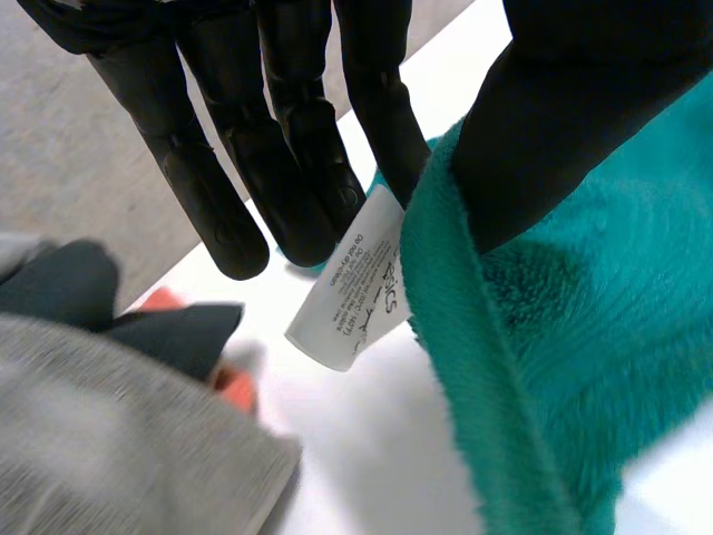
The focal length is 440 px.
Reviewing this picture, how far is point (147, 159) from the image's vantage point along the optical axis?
1.950ft
